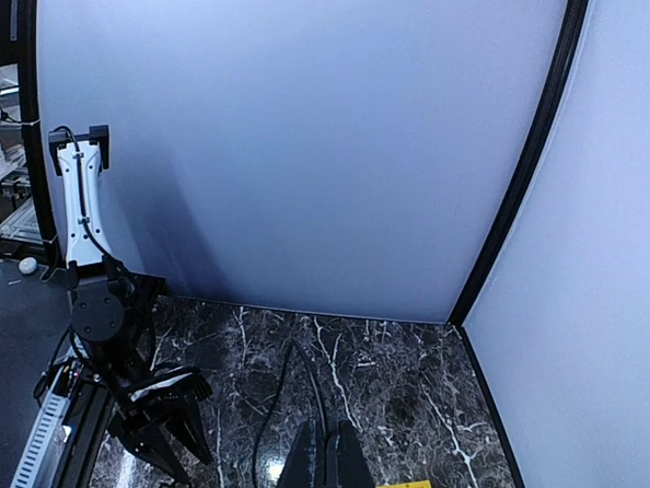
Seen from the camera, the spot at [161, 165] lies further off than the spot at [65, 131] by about 23.6 cm.
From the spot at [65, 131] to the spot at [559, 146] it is 83.4 cm.
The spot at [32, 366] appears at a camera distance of 52.2 cm.
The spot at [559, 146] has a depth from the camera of 60.5 cm.
